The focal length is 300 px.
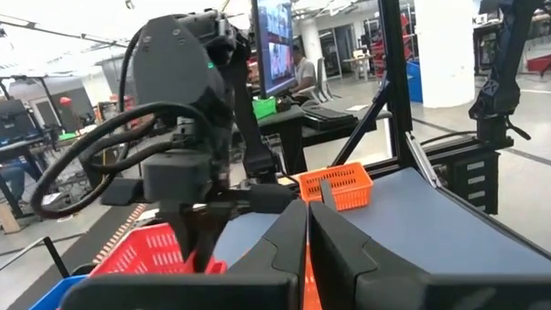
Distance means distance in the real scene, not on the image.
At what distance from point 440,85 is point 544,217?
91.95 inches

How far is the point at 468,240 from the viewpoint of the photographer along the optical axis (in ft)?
1.504

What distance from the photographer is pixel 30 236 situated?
311.5 centimetres

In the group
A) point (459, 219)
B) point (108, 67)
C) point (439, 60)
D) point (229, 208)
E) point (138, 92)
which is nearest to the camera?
point (138, 92)

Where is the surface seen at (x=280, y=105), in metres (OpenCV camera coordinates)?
(0.021, -0.200, 1.209)

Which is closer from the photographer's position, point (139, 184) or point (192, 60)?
point (192, 60)

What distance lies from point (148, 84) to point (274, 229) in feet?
0.638

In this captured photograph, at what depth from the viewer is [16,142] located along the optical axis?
331.9 centimetres

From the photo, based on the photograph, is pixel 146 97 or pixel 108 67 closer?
pixel 146 97

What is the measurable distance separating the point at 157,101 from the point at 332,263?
201 millimetres

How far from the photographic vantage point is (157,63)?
0.759 ft

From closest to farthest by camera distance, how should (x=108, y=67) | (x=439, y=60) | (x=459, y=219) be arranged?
(x=459, y=219), (x=439, y=60), (x=108, y=67)

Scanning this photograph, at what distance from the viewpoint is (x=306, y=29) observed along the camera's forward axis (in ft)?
13.891

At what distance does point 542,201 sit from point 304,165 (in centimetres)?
156.7

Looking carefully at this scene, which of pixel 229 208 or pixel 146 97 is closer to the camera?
pixel 146 97

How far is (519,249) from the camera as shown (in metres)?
0.418

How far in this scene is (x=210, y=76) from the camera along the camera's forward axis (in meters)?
0.242

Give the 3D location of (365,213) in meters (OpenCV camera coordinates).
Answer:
(0.185, 0.120, 0.603)

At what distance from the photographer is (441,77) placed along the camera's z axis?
11.464ft

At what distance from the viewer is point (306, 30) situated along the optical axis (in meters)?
4.237

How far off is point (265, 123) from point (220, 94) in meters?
0.808

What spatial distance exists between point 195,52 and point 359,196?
48.8 cm

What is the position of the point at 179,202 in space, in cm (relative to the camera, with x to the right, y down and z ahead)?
(-8.1, 4.0, 25.1)
